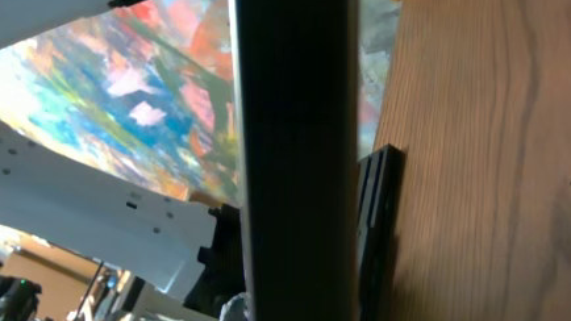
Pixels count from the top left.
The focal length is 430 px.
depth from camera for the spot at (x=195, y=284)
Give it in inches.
Close to 12.2 in.
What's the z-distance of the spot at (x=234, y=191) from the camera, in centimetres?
Estimated at 155.4 cm.
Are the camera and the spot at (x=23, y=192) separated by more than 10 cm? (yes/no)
Yes
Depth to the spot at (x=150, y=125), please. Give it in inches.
It's roughly 53.2 in from the lens.
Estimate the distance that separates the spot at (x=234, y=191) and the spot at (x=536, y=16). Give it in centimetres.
It's about 124.6 cm.
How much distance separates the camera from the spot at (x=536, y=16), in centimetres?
The camera is 40.5 cm from the spot at (x=536, y=16).
